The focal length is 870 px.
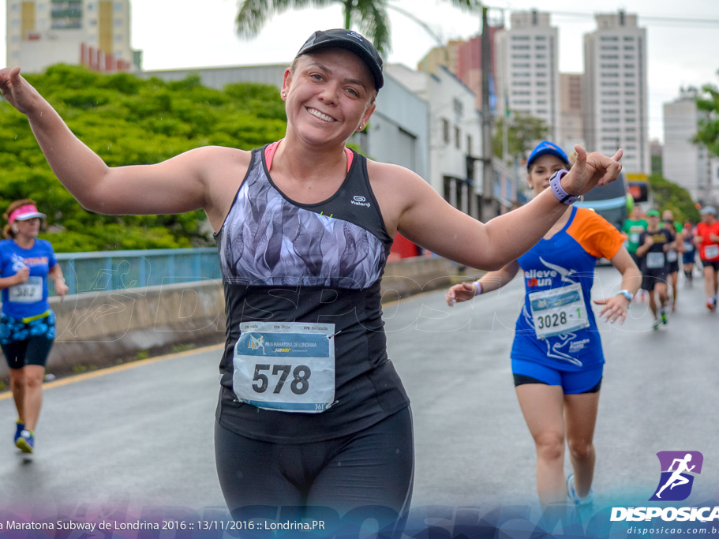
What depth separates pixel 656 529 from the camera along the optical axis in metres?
2.45

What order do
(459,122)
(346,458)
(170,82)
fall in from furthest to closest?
(459,122) > (170,82) > (346,458)

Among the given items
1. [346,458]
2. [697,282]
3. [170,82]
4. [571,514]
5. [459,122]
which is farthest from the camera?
[459,122]

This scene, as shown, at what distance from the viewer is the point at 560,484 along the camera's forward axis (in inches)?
157

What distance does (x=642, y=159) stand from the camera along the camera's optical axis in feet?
234

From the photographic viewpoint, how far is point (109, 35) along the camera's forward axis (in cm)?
1982

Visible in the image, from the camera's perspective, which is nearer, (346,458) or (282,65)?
(346,458)

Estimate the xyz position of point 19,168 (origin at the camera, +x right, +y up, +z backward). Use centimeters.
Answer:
(-544, 162, -1388)

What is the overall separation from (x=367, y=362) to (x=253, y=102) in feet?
61.7

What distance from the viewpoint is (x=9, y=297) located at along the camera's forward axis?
21.2 ft

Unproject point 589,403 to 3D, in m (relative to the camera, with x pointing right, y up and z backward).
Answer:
(1.13, -0.66, -4.27)

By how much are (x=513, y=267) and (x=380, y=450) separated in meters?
2.32

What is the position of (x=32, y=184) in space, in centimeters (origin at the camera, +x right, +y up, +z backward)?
(-531, 139, -1410)

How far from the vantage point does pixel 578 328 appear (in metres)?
4.20

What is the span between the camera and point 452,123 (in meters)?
43.5

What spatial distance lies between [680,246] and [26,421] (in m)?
13.2

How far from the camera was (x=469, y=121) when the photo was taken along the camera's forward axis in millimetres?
46071

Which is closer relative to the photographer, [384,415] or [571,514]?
[384,415]

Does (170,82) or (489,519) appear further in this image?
(170,82)

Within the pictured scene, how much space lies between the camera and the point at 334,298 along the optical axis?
2152 mm

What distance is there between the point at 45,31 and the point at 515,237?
22903 mm

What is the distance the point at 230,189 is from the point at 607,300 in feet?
7.75

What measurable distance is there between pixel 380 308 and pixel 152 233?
13.1m
